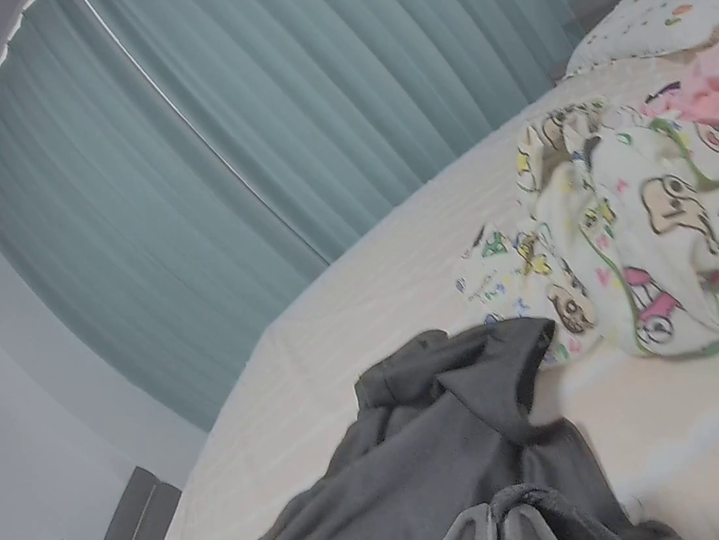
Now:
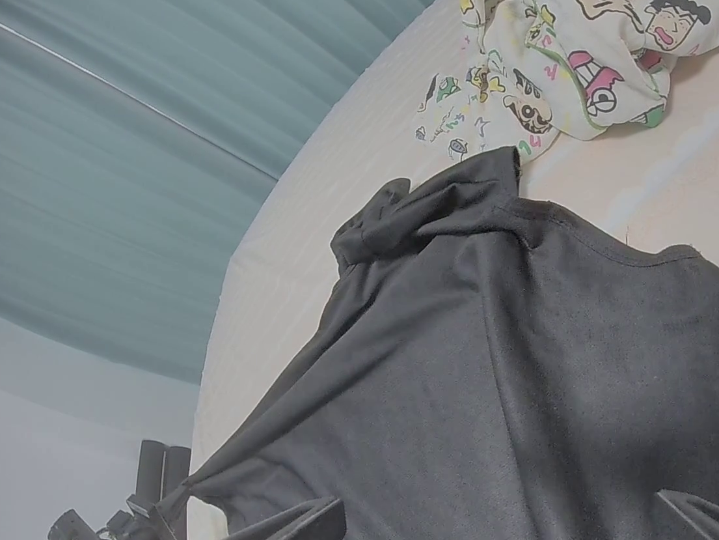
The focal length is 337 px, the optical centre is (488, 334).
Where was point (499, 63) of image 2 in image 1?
[548, 240]
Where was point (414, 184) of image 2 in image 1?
[448, 336]
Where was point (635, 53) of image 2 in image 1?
[702, 274]
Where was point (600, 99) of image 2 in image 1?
[654, 328]
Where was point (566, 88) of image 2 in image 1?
[617, 300]
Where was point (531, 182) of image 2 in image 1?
[561, 393]
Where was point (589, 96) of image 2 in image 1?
[642, 320]
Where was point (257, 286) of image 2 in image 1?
[279, 375]
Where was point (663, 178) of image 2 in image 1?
[712, 434]
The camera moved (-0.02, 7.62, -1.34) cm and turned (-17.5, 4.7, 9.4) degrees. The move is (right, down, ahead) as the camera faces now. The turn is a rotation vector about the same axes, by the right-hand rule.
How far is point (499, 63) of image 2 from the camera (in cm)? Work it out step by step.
Match in image 1: (548, 240)
Lens distortion: too large to triangulate
Estimated depth: about 23.7 cm
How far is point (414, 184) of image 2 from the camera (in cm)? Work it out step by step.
Match in image 1: (448, 336)
Lens distortion: too large to triangulate
Estimated depth: about 34.0 cm
